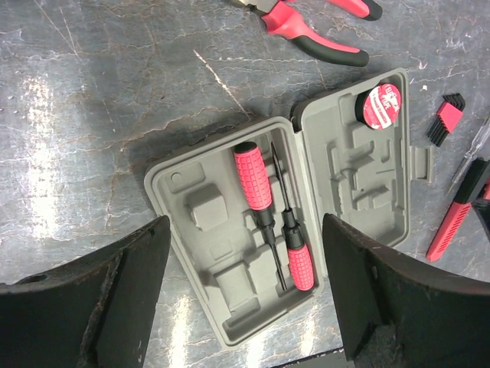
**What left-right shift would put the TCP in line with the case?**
Right: 4.0 inches

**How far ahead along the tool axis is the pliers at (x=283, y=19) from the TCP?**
Approximately 5.7 inches

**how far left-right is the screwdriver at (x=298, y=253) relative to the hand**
Right: 1.9 inches

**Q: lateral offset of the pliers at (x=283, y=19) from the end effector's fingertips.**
Right: 1.1 inches

